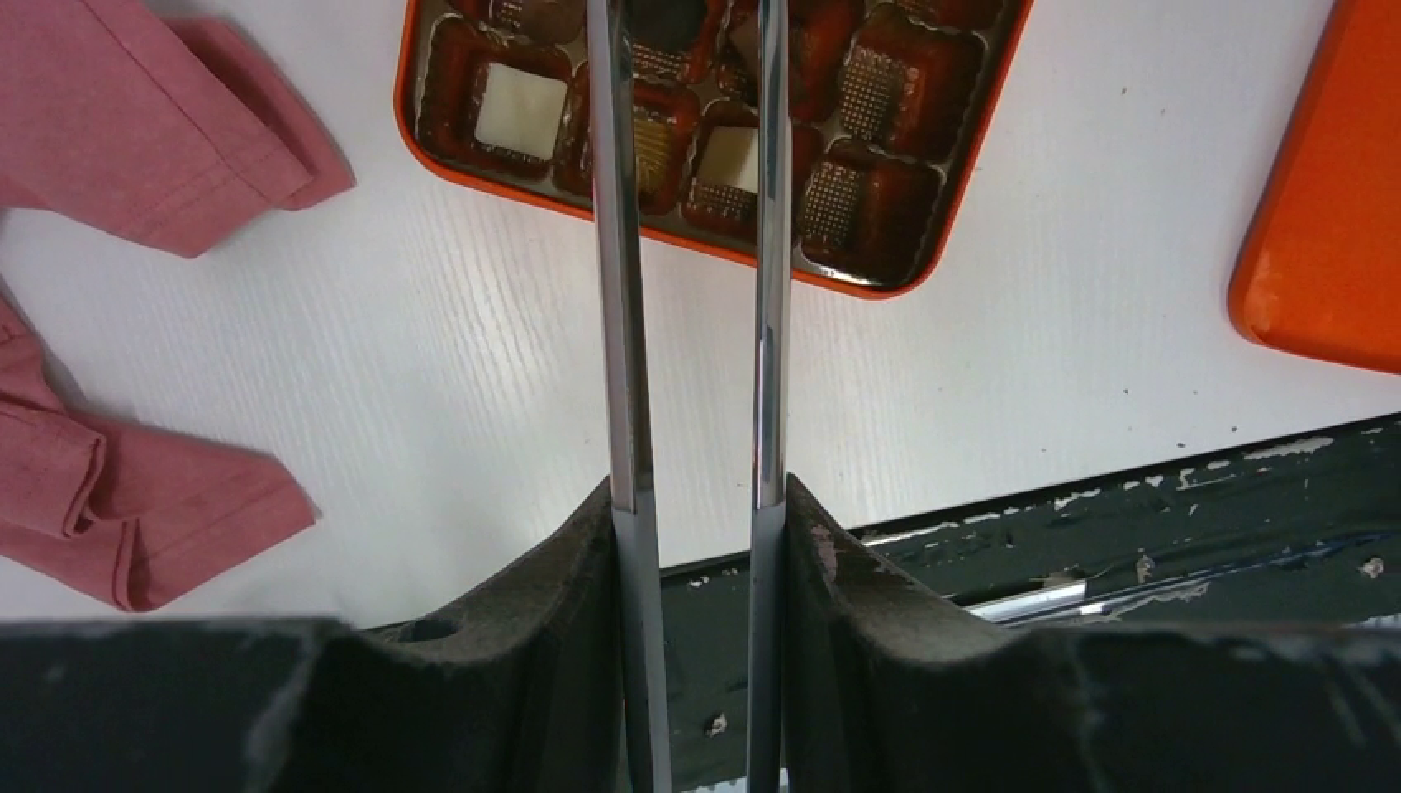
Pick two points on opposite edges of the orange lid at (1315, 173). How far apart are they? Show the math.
Physical span ≈ 13.3 cm
Opposite edges: (1315, 55), (1315, 356)
Span in pixels = 356 − 55 = 301 px
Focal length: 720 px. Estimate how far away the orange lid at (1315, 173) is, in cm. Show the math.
Depth = focal length × physical span / span in pixels = 720 × 13.3 / 301 = 31.8 cm
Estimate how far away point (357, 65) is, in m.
0.259
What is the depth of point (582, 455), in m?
0.308
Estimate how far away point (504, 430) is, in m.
0.302
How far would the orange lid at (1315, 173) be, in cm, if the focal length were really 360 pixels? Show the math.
Depth = focal length × physical span / span in pixels = 360 × 13.3 / 301 = 15.9 cm
